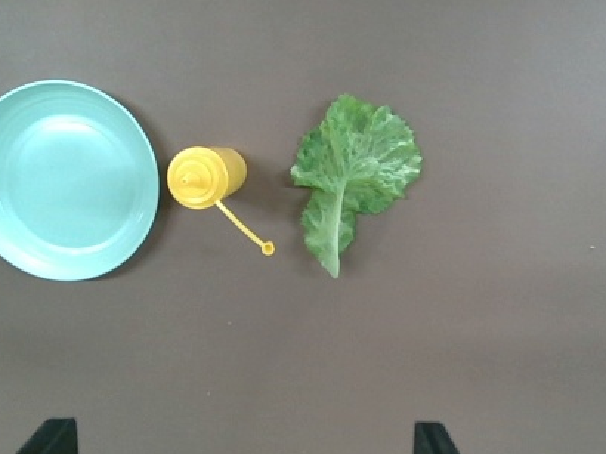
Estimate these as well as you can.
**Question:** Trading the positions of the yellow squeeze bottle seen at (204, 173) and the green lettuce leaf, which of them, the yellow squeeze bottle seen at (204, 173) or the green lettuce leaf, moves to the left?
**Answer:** the green lettuce leaf

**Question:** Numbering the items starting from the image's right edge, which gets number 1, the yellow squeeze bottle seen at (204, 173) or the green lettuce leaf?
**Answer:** the green lettuce leaf

